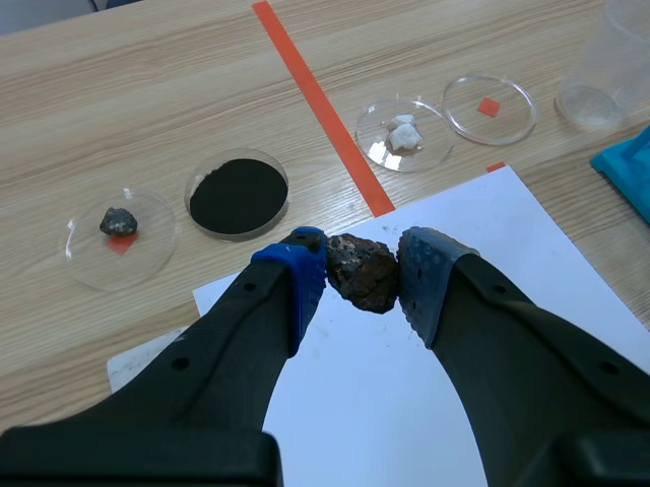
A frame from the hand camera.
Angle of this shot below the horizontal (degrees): 62
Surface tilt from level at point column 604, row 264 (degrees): 0
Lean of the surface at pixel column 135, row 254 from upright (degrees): 90
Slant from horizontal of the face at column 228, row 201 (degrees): 2
